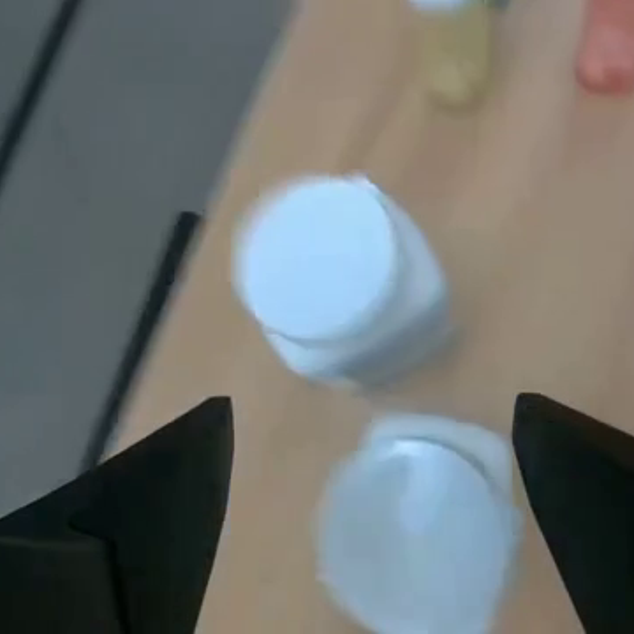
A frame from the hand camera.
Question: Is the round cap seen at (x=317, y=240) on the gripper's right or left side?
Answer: left

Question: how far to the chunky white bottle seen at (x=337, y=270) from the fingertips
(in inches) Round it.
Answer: 3

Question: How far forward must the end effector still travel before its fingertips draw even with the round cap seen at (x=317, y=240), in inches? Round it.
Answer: 3

